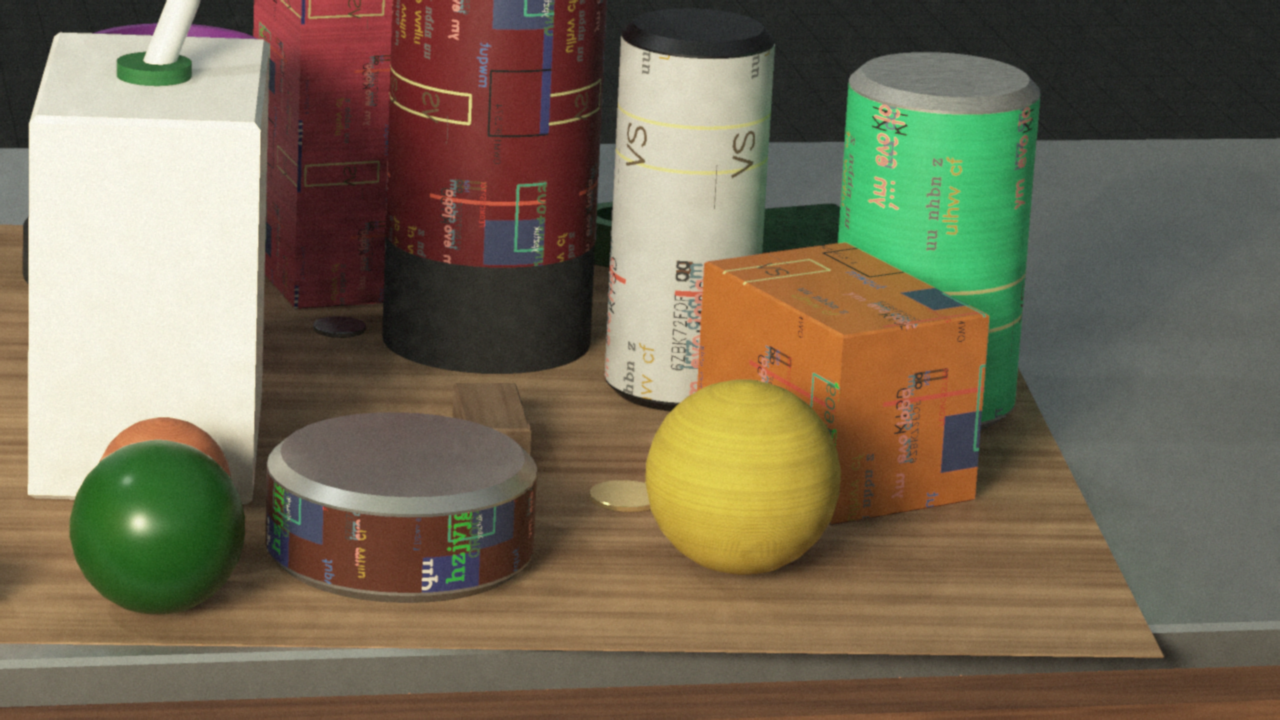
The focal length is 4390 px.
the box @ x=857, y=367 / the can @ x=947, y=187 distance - 0.10 m
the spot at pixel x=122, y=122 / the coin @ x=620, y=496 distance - 0.21 m
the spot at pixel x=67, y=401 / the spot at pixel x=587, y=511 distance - 0.17 m
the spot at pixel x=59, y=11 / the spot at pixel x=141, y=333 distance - 3.33 m
